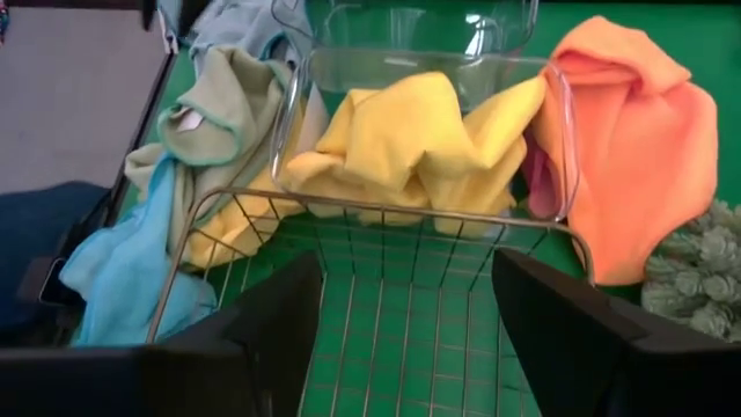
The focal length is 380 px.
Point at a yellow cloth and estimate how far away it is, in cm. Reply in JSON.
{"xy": [400, 155], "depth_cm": 28.7}
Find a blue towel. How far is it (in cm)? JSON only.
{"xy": [117, 268], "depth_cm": 30.4}
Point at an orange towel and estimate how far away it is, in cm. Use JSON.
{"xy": [644, 111], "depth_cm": 35.9}
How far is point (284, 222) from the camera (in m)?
0.400
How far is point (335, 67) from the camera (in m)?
0.386
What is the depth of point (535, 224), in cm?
25.2
